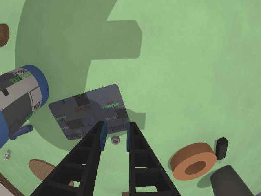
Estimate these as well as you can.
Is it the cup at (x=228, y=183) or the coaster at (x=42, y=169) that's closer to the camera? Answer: Of the two, the cup at (x=228, y=183) and the coaster at (x=42, y=169), the one nearest the camera is the cup.
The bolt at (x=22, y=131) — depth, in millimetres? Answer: The camera is separated from the bolt at (x=22, y=131) by 138 mm.
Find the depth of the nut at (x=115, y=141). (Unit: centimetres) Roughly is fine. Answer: The distance between the lens and the nut at (x=115, y=141) is 15 cm.
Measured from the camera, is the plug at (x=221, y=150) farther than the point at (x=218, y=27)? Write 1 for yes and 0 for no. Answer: 1
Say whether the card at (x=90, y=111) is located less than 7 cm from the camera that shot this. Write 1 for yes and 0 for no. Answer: 0
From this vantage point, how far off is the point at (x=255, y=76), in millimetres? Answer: The estimated depth of the point at (x=255, y=76) from the camera is 114 mm.
